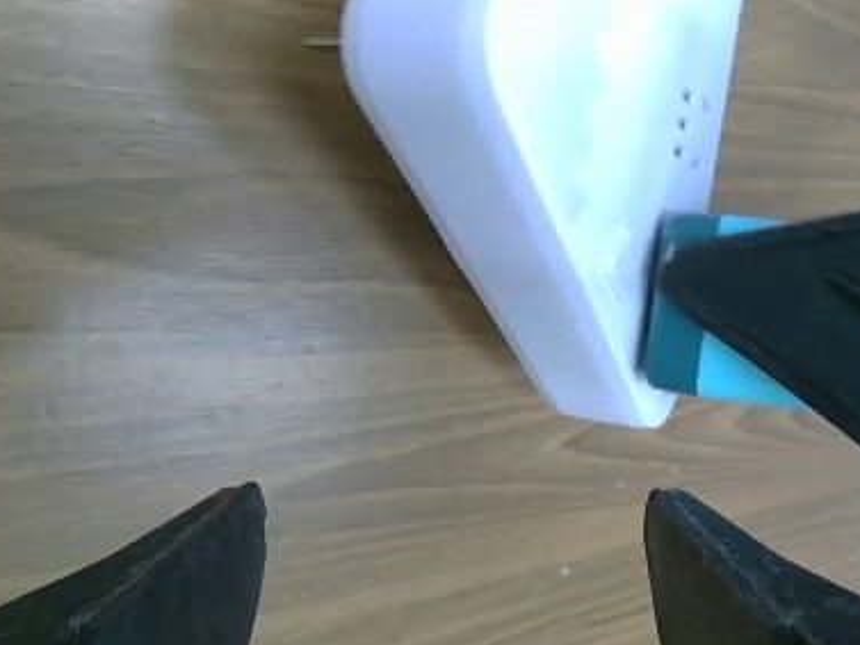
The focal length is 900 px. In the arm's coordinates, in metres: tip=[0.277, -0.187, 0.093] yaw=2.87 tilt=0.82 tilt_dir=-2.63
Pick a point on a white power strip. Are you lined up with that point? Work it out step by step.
White power strip: pixel (537, 55)
Spot straight below the gripper: (254, 386)
Offset right in the picture ≈ 0.024 m
Offset up in the picture ≈ 0.071 m
Picture right, in the arm's axes = (cos(yaw), sin(yaw)) = (cos(2.87), sin(2.87)) = (-0.963, 0.268)
Picture up, in the arm's axes = (-sin(yaw), cos(yaw)) = (-0.268, -0.963)
Move = offset right * picture right + offset up * picture up = 0.024 * (-0.963, 0.268) + 0.071 * (-0.268, -0.963) = (-0.042, -0.062) m
New position = tip + move = (0.277, -0.187) + (-0.042, -0.062) = (0.235, -0.249) m
Length of the move = sqrt((-0.042)^2 + (-0.062)^2) = 0.075 m
Lined up (within 0.02 m)? 0.075 >= 0.02, so no
